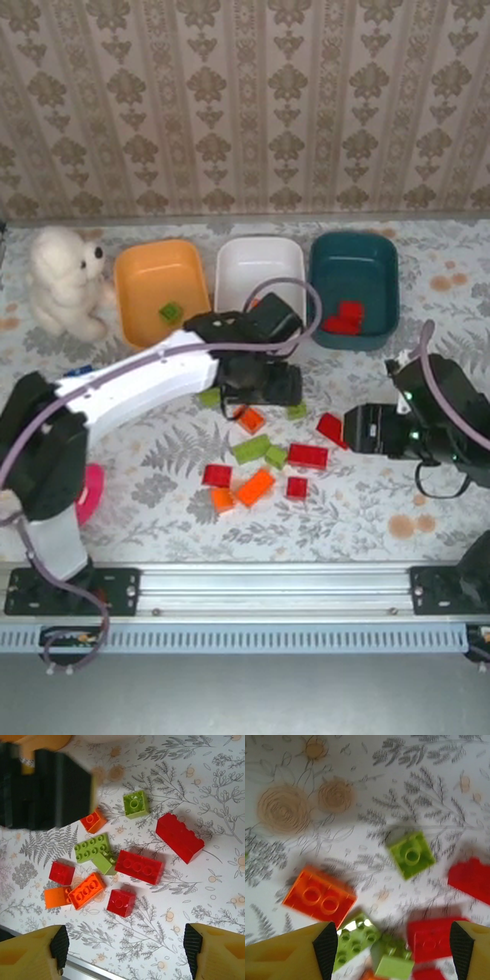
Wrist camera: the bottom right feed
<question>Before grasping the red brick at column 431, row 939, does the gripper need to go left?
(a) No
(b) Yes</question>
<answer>a</answer>
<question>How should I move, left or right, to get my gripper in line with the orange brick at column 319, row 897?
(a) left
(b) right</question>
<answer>a</answer>
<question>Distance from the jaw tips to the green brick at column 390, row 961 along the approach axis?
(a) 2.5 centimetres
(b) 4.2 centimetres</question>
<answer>b</answer>
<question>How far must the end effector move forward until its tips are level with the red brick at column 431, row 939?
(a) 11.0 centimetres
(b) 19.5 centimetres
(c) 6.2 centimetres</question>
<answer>c</answer>
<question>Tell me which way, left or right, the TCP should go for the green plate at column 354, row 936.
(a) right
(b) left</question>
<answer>b</answer>
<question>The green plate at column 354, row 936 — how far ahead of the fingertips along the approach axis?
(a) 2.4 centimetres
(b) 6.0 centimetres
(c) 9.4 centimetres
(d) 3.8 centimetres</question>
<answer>b</answer>
